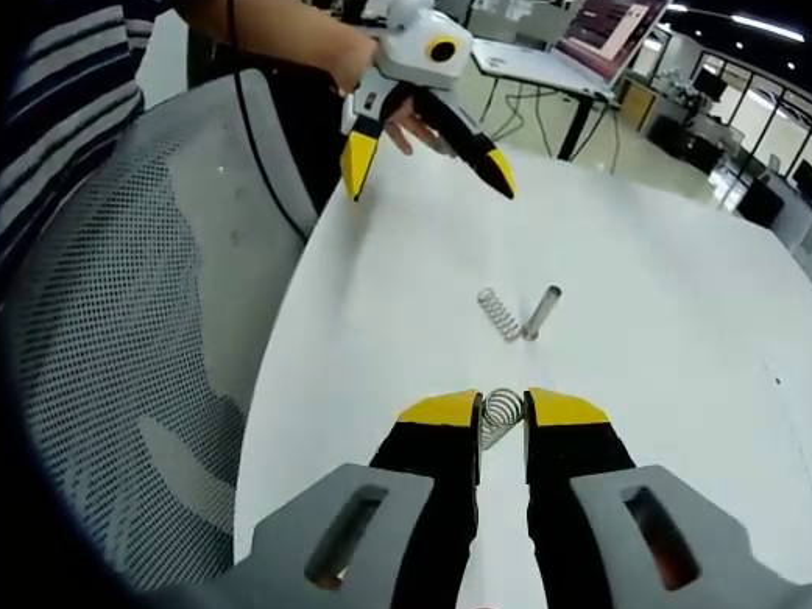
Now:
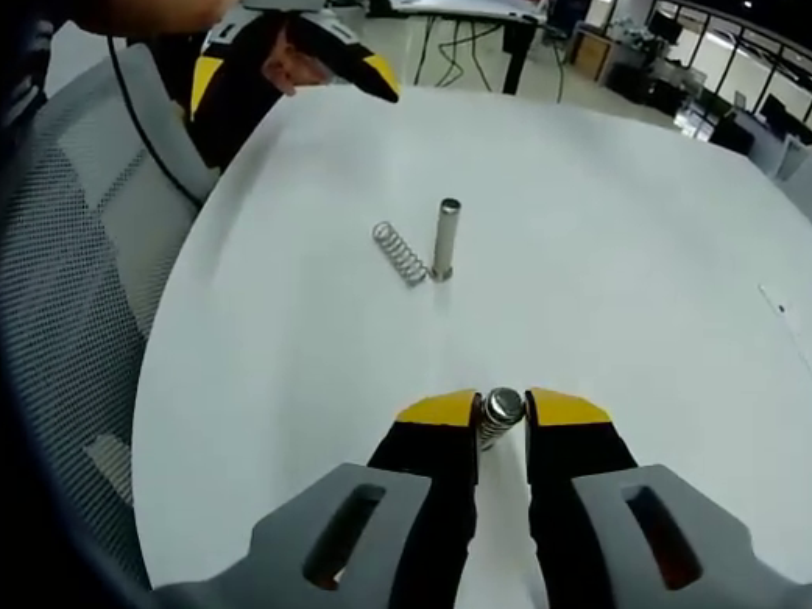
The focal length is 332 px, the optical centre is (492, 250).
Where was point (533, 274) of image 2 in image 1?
[593, 341]
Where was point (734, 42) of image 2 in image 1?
[775, 103]
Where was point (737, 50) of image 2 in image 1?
[777, 111]
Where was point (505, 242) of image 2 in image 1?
[574, 312]
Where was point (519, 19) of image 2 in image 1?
[591, 95]
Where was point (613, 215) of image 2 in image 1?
[653, 294]
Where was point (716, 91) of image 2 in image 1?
[752, 151]
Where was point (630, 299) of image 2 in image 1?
[659, 365]
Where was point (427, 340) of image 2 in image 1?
[521, 384]
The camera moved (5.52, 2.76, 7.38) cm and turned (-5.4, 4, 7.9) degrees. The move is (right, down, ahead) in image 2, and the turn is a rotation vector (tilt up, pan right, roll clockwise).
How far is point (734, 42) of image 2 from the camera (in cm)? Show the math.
In image 1: (775, 103)
Lens distortion: too large to triangulate
Depth ≈ 345.8 cm
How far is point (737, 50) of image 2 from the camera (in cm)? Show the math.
In image 1: (777, 111)
Lens distortion: too large to triangulate
Depth ≈ 346.1 cm
